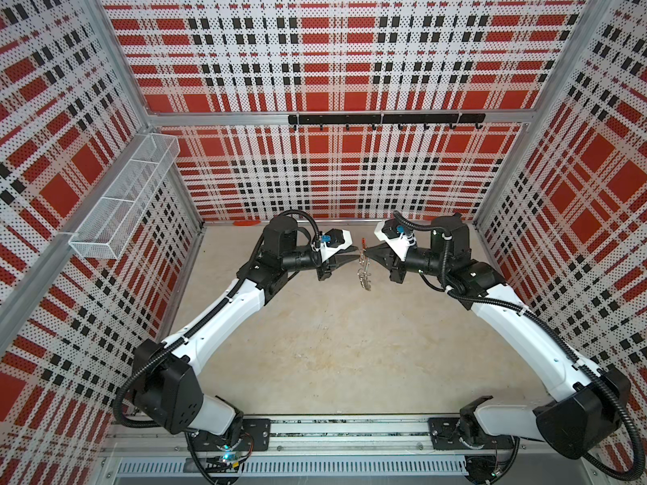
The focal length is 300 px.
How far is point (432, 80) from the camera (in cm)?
85.5
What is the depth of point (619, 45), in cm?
67.7
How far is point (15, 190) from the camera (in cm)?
54.5
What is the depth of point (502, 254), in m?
1.138
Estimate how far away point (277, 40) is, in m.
0.776
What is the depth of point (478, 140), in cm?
100.6
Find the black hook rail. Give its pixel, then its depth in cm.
(374, 120), 91.1 cm
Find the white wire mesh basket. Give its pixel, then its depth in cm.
(109, 226), 71.0 cm
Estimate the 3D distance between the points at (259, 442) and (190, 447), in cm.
16.8
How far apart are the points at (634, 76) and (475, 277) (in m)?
0.597
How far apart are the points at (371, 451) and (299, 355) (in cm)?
30.7
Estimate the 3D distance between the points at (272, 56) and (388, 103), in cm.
36.2
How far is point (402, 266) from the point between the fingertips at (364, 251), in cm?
10.5
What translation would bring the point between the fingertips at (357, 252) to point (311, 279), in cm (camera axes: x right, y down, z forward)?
-10.8, 6.4, -1.1
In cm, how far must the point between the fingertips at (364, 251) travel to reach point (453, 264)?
20.9
